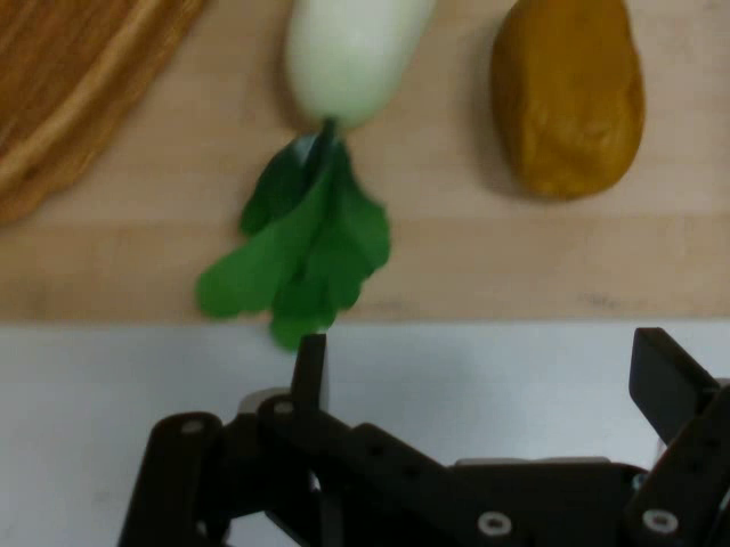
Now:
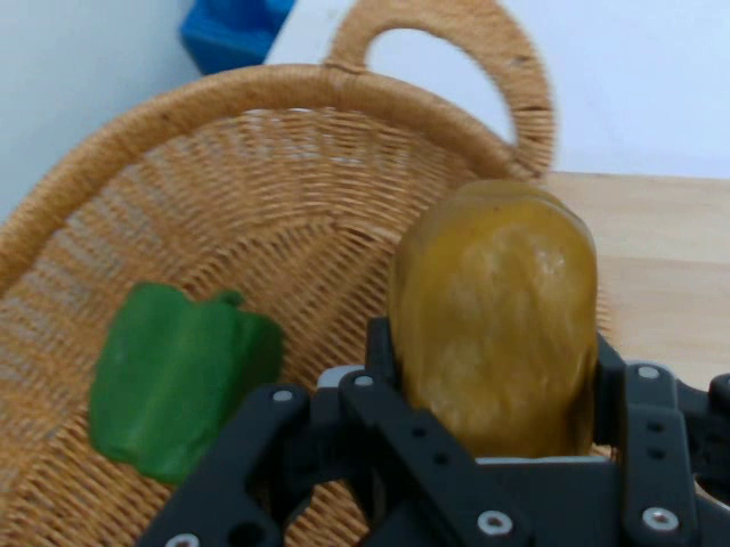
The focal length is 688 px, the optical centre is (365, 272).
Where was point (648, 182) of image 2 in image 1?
out of view
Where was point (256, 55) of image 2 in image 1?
out of view
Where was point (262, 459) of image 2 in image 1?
on the gripper
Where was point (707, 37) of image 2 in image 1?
out of view
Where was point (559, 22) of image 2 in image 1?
out of view
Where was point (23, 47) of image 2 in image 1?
out of view
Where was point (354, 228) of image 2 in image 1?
out of view
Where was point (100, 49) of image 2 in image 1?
out of view
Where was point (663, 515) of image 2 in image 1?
on the gripper
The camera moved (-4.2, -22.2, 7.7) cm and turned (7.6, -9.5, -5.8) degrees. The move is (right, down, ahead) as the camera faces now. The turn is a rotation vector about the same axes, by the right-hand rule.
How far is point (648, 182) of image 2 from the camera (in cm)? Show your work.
In image 1: out of view, so can't triangulate
Depth by eye: about 34.4 cm
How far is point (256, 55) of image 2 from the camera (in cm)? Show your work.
In image 1: out of view, so can't triangulate
Depth by eye: about 64.6 cm
